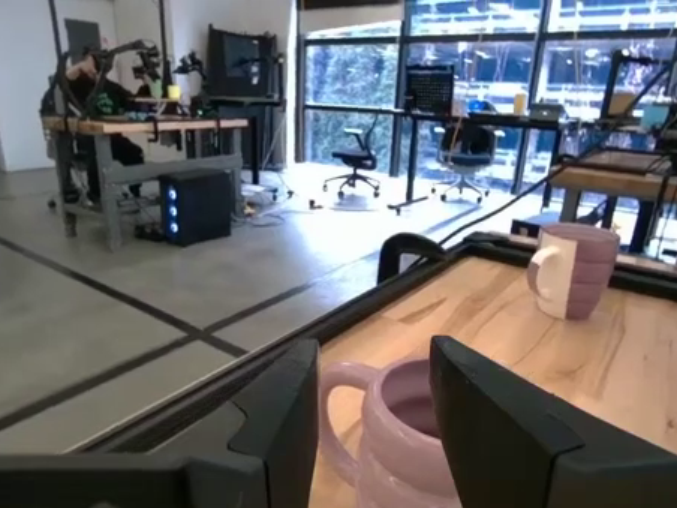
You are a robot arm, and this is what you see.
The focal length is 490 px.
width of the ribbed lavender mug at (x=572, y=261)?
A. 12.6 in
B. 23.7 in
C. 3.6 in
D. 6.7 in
C
